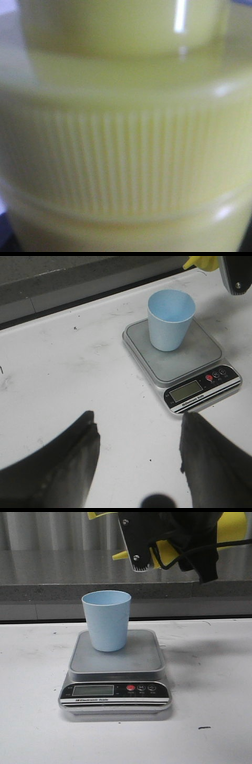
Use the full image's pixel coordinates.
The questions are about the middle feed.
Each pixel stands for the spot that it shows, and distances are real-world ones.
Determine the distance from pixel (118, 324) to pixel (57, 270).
15.0 cm
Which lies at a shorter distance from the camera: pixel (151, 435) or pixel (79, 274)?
pixel (151, 435)
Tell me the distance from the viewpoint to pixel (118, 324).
53.0 cm
